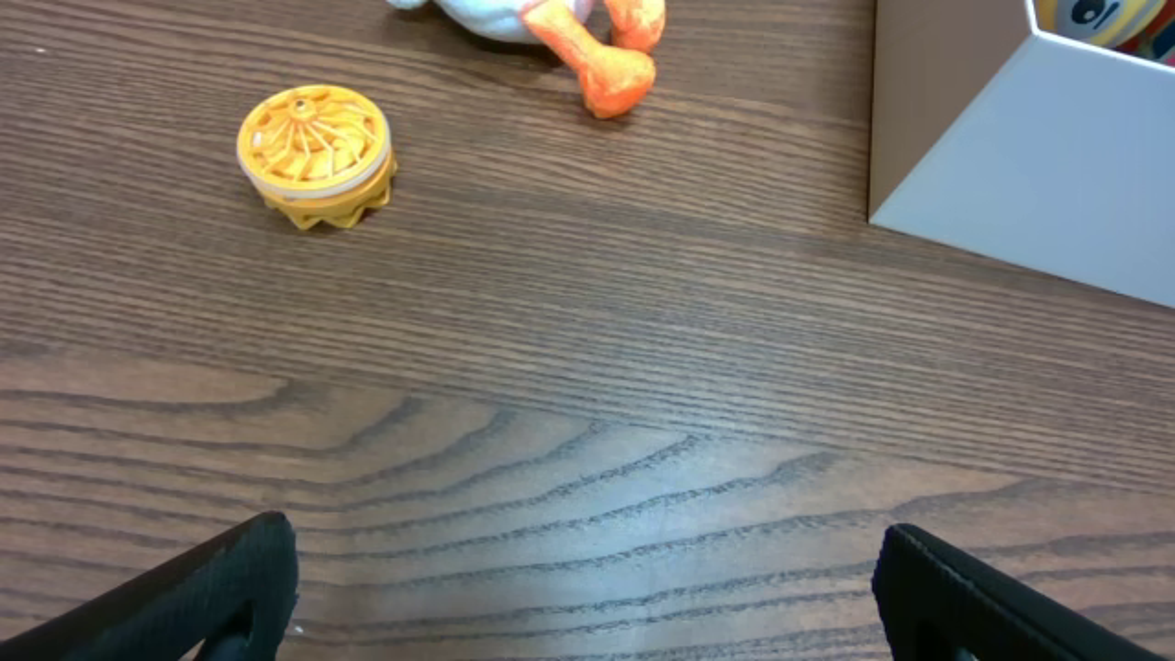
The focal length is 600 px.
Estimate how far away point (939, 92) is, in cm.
21.7
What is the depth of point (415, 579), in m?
0.171
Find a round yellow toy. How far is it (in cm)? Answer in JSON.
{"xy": [316, 156], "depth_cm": 20.2}
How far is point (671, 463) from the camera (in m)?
0.195
